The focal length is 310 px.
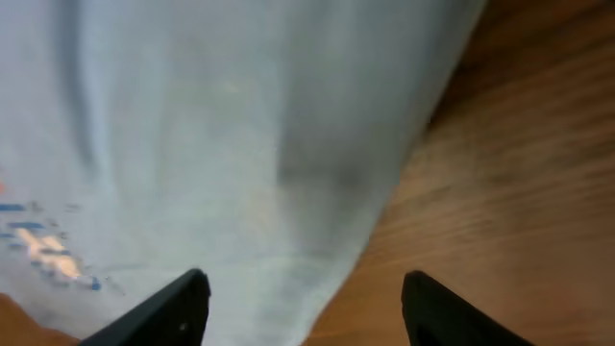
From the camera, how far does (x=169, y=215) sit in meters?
0.188

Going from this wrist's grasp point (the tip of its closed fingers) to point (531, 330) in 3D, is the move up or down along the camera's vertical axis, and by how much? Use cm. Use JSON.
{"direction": "down", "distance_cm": 4.0}

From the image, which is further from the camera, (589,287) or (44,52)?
(44,52)

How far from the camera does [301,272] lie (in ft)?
0.585

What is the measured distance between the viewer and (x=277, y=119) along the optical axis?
0.407 feet

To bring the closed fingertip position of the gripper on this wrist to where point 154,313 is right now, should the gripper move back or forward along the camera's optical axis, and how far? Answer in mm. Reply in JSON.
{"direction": "back", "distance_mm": 31}

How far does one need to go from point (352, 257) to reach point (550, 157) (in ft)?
0.305

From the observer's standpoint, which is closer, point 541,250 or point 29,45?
point 541,250

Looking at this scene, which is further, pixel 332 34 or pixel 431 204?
pixel 431 204

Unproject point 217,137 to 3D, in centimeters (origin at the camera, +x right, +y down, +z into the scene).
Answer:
(-3.9, -1.5, 14.0)

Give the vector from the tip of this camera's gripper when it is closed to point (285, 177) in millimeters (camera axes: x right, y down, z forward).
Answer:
(-8, -32, 45)

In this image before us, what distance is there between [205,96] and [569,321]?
0.608 feet

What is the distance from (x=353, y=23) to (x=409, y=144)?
4.6cm

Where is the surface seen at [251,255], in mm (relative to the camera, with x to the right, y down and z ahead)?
(-32, 49, 184)

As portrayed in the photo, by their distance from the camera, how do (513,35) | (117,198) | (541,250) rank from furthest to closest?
(117,198) > (541,250) > (513,35)

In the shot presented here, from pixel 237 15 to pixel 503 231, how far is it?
0.415 feet

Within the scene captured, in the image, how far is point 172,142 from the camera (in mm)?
151

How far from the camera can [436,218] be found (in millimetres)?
127

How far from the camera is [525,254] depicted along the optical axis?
0.123 m

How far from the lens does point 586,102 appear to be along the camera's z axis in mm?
88

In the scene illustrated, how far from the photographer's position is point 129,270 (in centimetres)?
25.3

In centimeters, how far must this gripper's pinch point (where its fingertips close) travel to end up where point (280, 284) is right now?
10.4

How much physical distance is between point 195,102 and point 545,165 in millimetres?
132

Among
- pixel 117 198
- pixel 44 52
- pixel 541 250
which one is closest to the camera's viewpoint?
pixel 541 250

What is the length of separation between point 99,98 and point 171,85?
47 mm

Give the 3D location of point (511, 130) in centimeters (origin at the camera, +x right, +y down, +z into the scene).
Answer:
(6.6, -1.3, 9.8)

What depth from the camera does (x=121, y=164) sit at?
17.4cm
